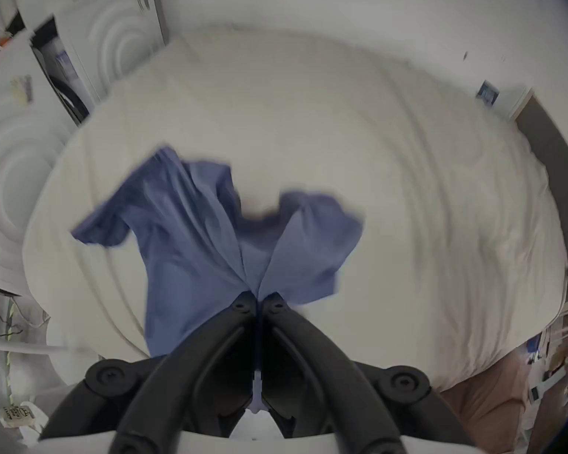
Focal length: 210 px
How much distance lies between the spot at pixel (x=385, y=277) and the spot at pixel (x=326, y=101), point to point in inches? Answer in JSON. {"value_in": 15.0}
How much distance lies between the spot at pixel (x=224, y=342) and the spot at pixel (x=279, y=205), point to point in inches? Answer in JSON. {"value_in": 9.8}
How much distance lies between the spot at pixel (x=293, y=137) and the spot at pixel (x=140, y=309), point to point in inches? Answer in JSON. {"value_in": 14.8}
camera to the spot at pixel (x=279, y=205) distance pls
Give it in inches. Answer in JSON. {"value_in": 12.1}
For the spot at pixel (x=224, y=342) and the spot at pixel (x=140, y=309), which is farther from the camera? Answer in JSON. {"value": "spot at pixel (x=140, y=309)"}
